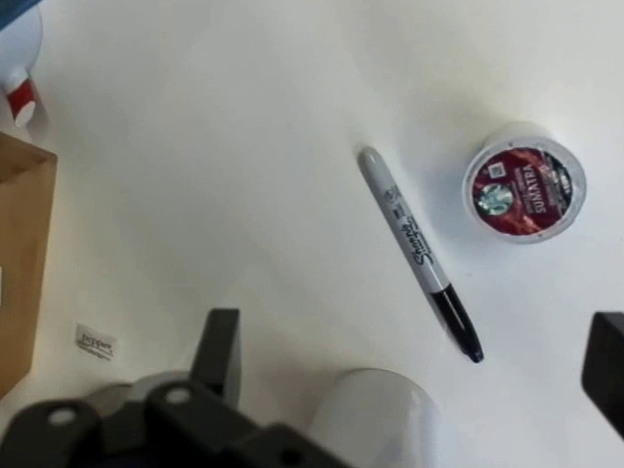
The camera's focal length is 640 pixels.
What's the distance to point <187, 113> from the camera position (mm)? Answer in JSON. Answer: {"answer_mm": 352}
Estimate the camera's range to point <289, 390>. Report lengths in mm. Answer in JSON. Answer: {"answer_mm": 411}
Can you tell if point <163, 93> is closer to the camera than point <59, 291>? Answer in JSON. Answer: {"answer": true}
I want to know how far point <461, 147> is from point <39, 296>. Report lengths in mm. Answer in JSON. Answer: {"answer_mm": 292}
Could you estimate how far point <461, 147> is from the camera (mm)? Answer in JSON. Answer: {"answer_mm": 323}
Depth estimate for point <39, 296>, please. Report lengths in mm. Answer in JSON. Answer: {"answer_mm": 430}
